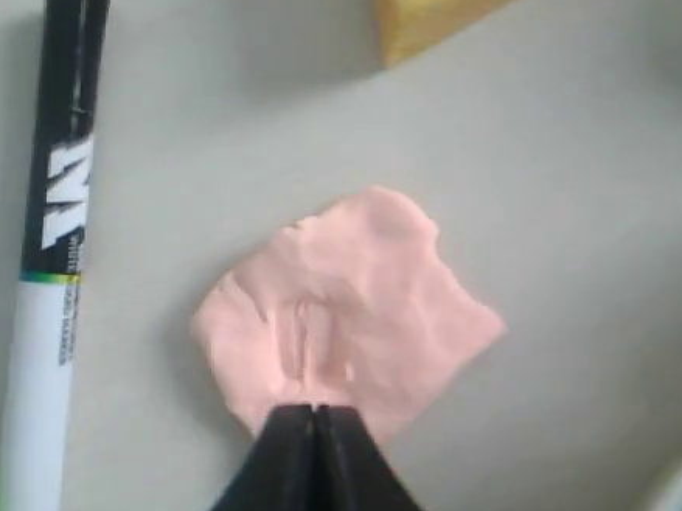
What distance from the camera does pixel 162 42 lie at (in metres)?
0.203

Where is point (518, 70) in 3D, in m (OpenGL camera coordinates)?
(0.046, 0.049, -0.204)

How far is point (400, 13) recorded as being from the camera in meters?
0.172

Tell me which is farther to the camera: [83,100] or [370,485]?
[83,100]

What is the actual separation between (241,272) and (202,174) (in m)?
0.028

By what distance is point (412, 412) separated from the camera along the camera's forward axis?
0.200 meters

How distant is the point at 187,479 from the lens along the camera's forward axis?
0.203m

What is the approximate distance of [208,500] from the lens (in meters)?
0.203

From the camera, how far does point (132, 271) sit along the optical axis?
0.666 feet

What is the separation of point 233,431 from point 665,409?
4.46 inches

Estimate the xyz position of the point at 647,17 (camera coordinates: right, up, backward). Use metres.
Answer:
(0.079, 0.062, -0.204)

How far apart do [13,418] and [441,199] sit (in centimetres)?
12.3

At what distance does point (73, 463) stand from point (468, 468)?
0.344 feet

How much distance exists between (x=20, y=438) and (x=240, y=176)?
0.087 metres

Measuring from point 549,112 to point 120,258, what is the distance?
0.120 metres

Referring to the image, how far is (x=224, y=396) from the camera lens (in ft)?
0.657

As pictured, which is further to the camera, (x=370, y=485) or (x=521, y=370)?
(x=521, y=370)

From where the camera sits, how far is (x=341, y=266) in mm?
197

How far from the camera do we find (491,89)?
0.204 metres

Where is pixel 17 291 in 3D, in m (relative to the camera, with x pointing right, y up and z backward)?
(-0.082, -0.009, -0.192)
